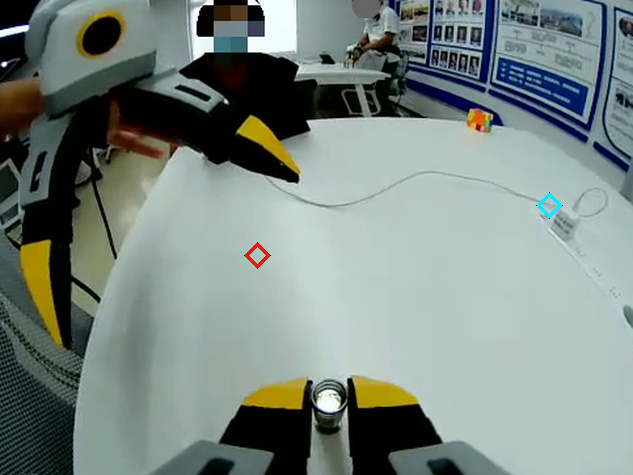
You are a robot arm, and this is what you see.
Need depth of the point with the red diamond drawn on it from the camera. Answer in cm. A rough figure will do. 27cm
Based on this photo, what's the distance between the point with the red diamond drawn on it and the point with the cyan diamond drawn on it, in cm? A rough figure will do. 47cm
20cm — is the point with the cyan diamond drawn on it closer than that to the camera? no
